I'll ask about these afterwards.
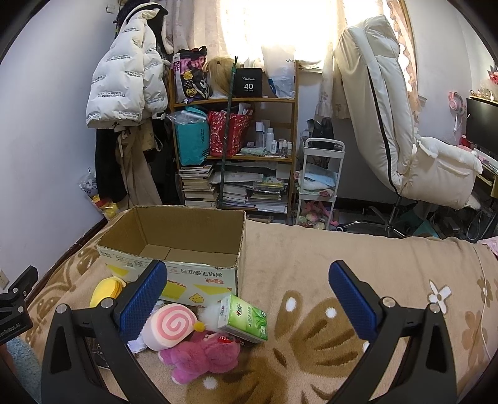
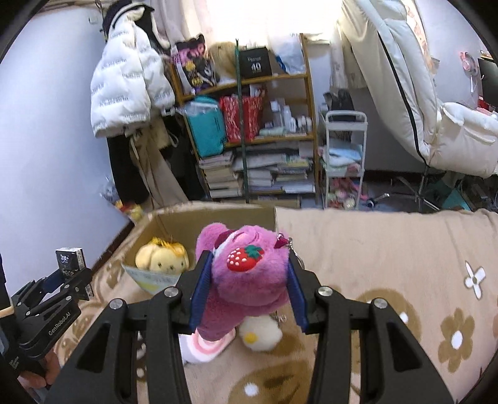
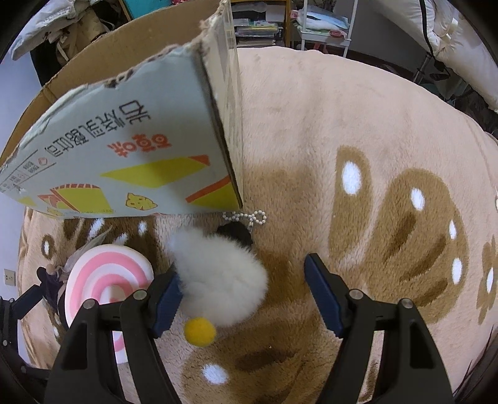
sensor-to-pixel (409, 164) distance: 13.6 centimetres.
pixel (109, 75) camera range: 12.6 centimetres.
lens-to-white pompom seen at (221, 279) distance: 8.8 centimetres.
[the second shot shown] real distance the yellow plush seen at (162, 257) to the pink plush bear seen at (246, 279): 26.4 centimetres.
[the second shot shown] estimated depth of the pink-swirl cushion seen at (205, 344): 19.4 centimetres.
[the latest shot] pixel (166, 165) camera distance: 7.2 centimetres.
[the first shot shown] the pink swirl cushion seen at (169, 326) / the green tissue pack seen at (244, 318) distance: 10.1 centimetres.
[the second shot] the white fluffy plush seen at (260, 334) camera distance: 21.2 centimetres.
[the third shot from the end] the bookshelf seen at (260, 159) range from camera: 102.0 centimetres.
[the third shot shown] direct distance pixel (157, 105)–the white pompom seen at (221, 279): 7.8 centimetres.
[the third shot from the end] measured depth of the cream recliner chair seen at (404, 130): 46.3 centimetres.
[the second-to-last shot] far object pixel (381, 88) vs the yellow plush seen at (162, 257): Pixel (381, 88).
